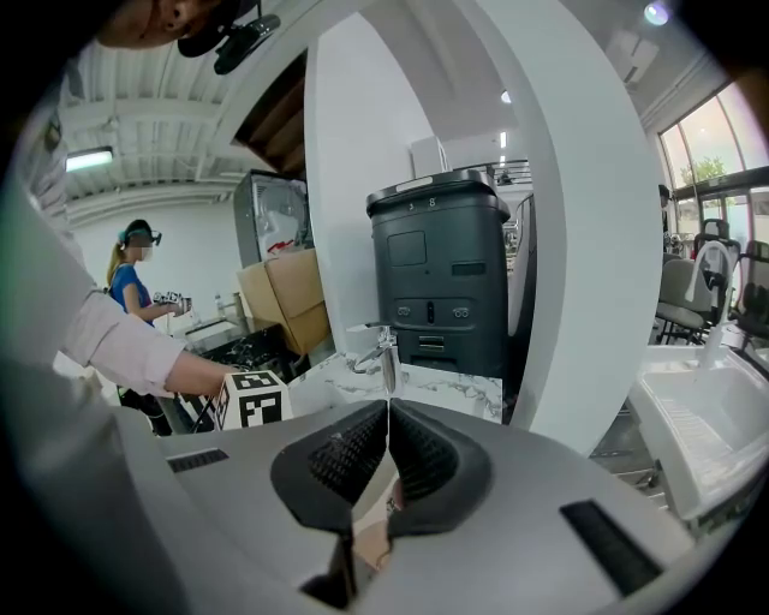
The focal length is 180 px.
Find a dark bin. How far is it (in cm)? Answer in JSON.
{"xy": [445, 270], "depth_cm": 63.9}
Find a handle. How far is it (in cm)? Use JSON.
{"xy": [388, 340], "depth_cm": 35.4}
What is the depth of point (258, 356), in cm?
70.0
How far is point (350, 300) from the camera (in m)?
0.925
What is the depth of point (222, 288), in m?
2.245
